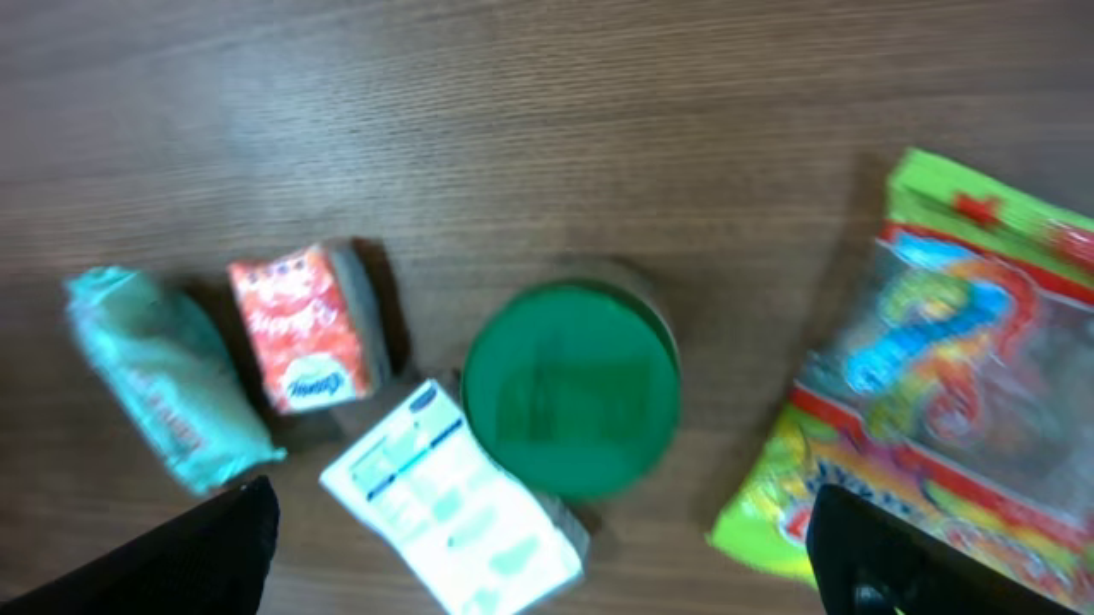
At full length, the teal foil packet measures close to eleven centimetres.
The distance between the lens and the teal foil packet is twenty-four centimetres.
